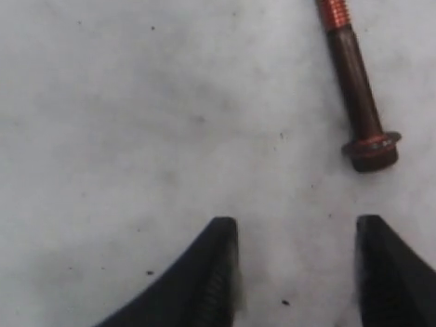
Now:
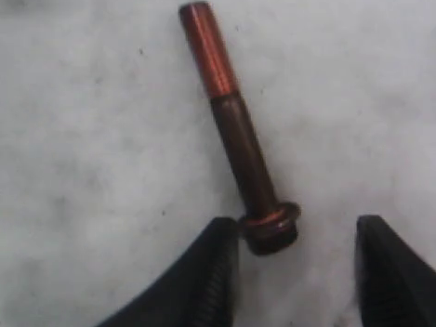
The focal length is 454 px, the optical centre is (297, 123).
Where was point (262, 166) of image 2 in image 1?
[372, 92]
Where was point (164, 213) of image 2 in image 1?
[281, 135]
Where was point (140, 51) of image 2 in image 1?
out of view
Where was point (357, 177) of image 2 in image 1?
out of view
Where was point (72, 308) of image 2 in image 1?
[199, 219]
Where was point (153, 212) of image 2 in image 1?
[273, 134]
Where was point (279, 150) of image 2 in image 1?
[380, 83]
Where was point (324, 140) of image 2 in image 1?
[419, 76]
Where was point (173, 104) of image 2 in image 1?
[294, 38]
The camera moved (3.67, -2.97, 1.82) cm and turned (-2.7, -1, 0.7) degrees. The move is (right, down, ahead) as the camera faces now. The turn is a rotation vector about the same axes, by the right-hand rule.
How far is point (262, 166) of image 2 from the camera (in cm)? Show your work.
Same point in image 1: (372, 92)
Lens distortion: small
With the camera's turn undone = (372, 92) rotated by (2.7, 1, -0.7) degrees = (380, 69)
Shift in x = 380 - 262 = 118 px
Pixels from centre = 380 - 297 = 83 px
Depth = (focal length * move right - pixels from centre * move ahead) / shift = (454 * 3.67 - 83 * 1.82) / 118 = (1666.18 - 151.06) / 118 = 1515.12 / 118 = 12.8 cm
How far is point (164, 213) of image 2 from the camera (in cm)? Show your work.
Same point in image 1: (281, 135)
Lens distortion: small
With the camera's turn undone = (281, 135) rotated by (2.7, 1, -0.7) degrees = (289, 114)
Shift in x = 289 - 164 = 125 px
Pixels from centre = 289 - 297 = -8 px
Depth = (focal length * move right - pixels from centre * move ahead) / shift = (454 * 3.67 - (-8) * 1.82) / 125 = (1666.18 - (-14.56)) / 125 = 1680.74 / 125 = 13.4 cm
